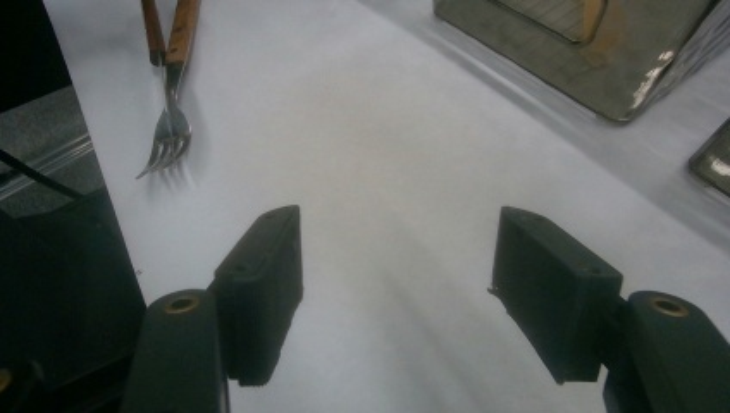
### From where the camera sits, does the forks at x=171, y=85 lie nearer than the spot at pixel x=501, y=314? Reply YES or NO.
NO

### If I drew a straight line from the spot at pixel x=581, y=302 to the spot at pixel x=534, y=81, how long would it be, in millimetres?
approx. 184 millimetres

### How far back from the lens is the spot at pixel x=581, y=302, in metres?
approx. 0.07 metres

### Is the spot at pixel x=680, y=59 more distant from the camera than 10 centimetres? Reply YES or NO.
YES

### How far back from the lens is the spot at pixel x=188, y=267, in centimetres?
approx. 18 centimetres

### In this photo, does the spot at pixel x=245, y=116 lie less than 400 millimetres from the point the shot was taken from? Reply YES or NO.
YES

